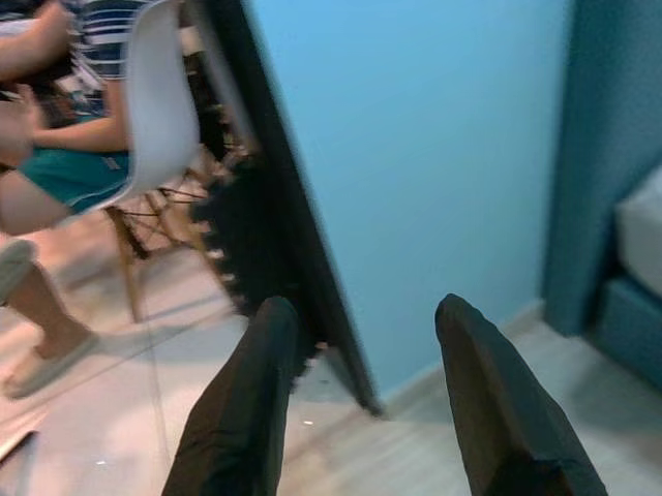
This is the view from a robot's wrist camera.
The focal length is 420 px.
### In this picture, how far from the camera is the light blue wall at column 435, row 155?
Approximately 58.4 centimeters.

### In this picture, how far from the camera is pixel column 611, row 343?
Approximately 83.6 centimeters.

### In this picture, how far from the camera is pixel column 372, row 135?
Approximately 52.2 centimeters.

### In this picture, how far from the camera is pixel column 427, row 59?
Approximately 50.2 centimeters.

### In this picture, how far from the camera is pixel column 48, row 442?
Approximately 101.6 centimeters.

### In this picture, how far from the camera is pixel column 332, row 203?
Approximately 54.6 centimeters.

